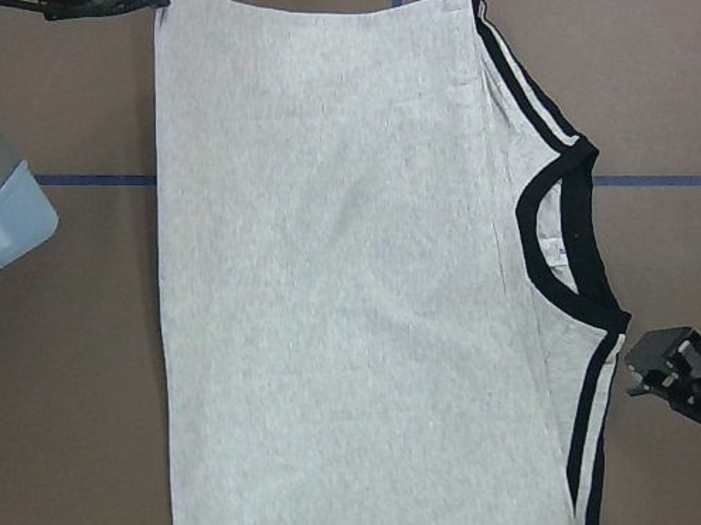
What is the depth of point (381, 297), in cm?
85.0
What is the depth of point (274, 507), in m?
0.783
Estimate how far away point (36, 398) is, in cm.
82.4
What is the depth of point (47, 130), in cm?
90.8
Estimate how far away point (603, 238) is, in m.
0.884
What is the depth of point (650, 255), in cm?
87.5
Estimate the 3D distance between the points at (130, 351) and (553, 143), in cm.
41.6
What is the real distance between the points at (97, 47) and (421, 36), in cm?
30.9
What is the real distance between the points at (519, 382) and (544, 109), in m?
0.269
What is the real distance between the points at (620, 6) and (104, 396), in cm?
60.9
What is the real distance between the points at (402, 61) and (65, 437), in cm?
45.0
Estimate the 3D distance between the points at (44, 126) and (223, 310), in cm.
25.7
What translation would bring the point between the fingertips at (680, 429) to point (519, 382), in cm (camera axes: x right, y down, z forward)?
-10.7, -2.5, 10.3
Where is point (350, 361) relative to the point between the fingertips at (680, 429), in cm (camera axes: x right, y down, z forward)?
-24.8, -4.2, 11.3
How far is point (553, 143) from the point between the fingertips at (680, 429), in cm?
30.7
